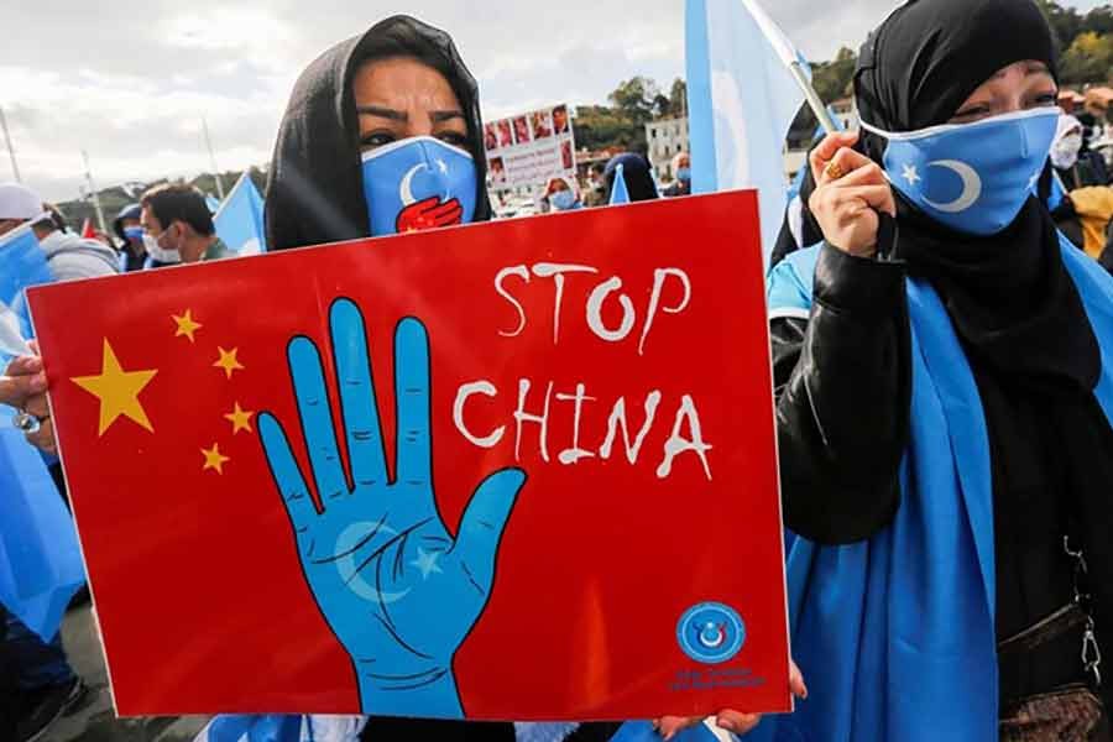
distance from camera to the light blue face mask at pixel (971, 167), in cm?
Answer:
about 92.4cm
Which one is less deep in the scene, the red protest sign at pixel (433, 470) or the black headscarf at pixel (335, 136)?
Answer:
the red protest sign
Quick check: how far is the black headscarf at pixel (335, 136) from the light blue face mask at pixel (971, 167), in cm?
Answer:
about 65.3cm
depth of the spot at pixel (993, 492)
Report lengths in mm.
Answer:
about 923mm
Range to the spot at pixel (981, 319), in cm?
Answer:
about 94.6cm
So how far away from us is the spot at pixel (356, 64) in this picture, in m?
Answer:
about 0.983m
